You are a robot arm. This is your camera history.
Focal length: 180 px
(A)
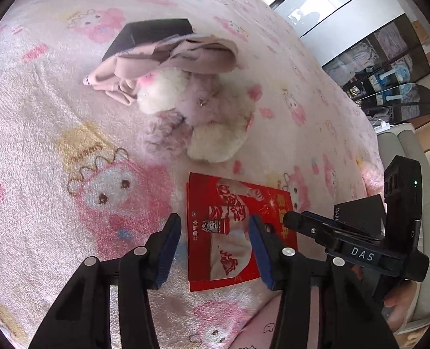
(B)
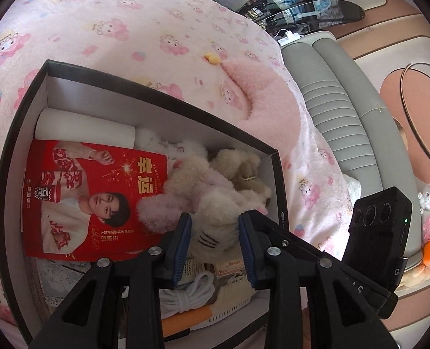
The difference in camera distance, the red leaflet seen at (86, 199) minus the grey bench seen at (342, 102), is -569 millimetres.
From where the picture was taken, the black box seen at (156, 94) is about 125 millimetres away.
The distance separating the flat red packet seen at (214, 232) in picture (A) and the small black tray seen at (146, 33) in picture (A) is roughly 153 millimetres.
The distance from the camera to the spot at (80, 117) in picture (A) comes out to 92 millimetres.
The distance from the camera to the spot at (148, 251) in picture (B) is 76 millimetres.
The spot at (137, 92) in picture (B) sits 116 millimetres from the camera.
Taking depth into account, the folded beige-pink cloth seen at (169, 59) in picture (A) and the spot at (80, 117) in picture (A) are 74 millimetres apart.
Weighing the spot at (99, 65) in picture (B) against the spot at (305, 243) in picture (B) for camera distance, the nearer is the spot at (305, 243) in picture (B).
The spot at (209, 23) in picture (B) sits 487 millimetres from the camera.
